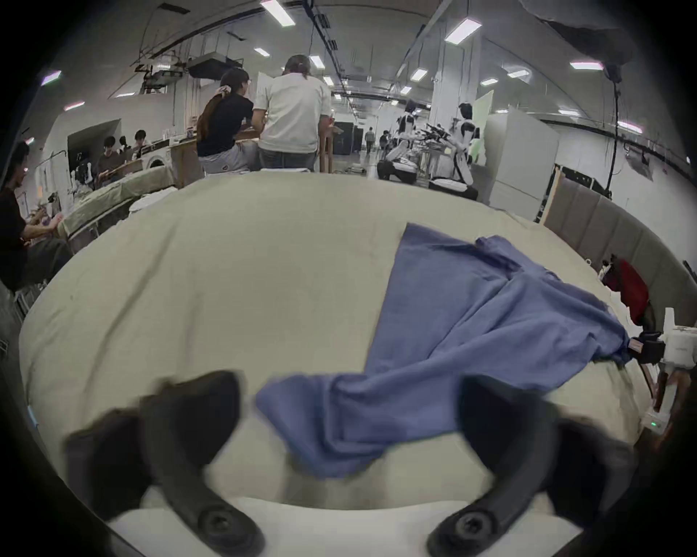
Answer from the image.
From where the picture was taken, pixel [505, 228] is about 59 cm away.
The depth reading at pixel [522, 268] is 33 cm.
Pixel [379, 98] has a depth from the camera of 493 cm.
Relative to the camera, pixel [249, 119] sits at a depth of 97 cm.
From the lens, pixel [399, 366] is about 17 cm away.
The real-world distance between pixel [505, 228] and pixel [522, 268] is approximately 37 cm.
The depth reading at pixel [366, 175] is 350 cm.
